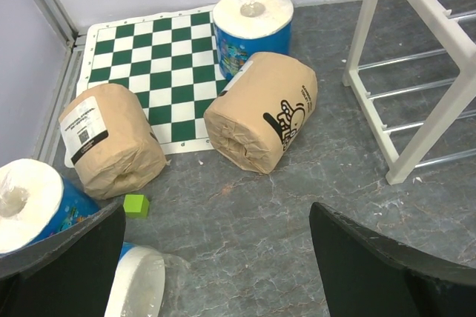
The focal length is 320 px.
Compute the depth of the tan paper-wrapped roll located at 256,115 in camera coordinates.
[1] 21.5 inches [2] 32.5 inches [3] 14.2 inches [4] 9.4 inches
3
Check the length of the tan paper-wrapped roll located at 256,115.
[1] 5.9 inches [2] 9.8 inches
1
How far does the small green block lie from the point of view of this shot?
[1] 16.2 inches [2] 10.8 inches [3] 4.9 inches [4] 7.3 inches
1
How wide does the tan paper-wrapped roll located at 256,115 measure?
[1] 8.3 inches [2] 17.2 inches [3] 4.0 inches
3
